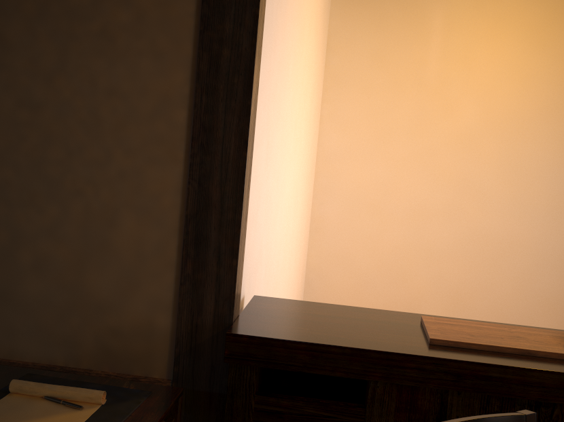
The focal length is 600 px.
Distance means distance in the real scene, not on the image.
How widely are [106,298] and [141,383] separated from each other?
0.99ft

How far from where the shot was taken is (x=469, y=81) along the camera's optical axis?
5165mm

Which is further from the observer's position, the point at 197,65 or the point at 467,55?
the point at 467,55

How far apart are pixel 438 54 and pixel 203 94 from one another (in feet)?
12.5

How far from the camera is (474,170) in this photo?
5232 millimetres

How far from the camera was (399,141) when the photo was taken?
5.29 meters

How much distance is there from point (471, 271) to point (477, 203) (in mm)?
609

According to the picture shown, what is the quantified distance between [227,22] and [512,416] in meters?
1.36

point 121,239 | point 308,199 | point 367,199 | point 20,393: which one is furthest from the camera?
point 367,199

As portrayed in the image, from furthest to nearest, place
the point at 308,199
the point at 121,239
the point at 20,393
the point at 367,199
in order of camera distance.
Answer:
the point at 367,199 > the point at 308,199 > the point at 121,239 > the point at 20,393

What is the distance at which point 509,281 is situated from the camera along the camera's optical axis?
17.3 ft

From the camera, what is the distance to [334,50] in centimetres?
529

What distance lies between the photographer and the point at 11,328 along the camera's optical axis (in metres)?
2.06

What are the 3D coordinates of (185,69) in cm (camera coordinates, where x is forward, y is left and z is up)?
(190, 30, 45)

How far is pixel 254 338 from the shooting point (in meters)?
1.84

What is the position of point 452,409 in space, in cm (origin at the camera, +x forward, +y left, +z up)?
(180, -51, -59)

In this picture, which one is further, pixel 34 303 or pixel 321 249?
pixel 321 249

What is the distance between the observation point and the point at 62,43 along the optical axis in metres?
1.95

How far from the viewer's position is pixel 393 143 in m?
5.30

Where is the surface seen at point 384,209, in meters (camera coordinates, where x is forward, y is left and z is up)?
(5.36, -0.92, 0.02)

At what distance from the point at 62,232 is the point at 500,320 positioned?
4355mm

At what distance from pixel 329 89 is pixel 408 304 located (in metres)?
2.06

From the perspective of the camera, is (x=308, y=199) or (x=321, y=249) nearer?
(x=308, y=199)
